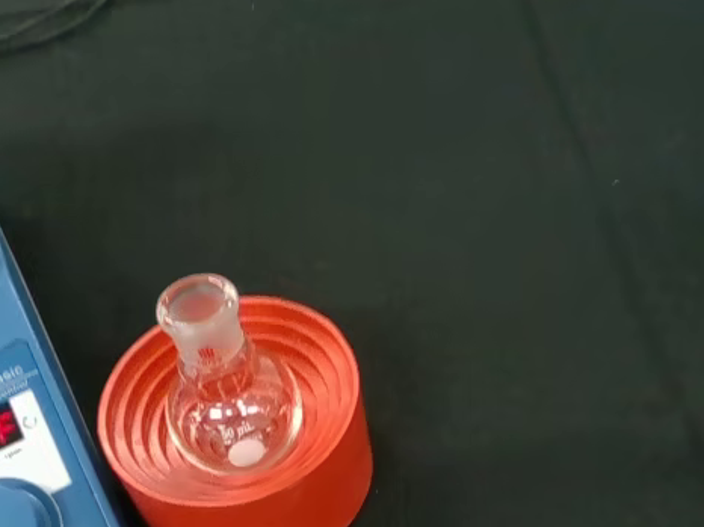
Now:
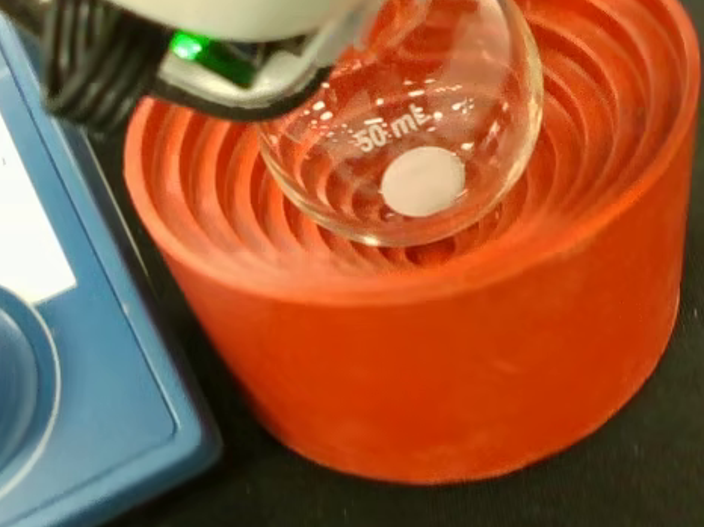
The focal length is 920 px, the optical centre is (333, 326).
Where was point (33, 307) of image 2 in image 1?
[50, 495]
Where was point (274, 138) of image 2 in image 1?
[168, 417]
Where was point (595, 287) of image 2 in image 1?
[305, 493]
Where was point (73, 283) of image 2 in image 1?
[70, 482]
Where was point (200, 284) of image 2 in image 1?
[135, 491]
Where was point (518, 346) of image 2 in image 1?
[273, 518]
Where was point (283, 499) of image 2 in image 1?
out of view
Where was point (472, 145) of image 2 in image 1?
[258, 424]
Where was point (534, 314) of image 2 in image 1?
[278, 506]
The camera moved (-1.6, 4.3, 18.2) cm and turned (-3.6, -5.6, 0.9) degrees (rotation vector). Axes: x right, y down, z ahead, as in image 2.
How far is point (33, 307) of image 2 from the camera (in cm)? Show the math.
Match in image 1: (50, 495)
Lens distortion: small
Corrected for the turn = (50, 495) rotated by (3.6, 5.6, -0.9) degrees = (150, 436)
Disparity in y = 436 - 307 = 129 px
Pixels from centre = 436 - 326 = 110 px
Depth = (focal length * move down - pixels from centre * move ahead) / disparity = (920 * 4.3 - 110 * 18.2) / 129 = (3956 - 2002) / 129 = 1954 / 129 = 15.1 cm
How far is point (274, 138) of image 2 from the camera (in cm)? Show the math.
Match in image 1: (168, 417)
Lens distortion: small
Corrected for the turn = (168, 417) rotated by (3.6, 5.6, -0.9) degrees = (261, 360)
Disparity in y = 360 - 138 = 222 px
Pixels from centre = 360 - 326 = 34 px
Depth = (focal length * move down - pixels from centre * move ahead) / disparity = (920 * 4.3 - 34 * 18.2) / 222 = (3956 - 618.8) / 222 = 3337.2 / 222 = 15.0 cm
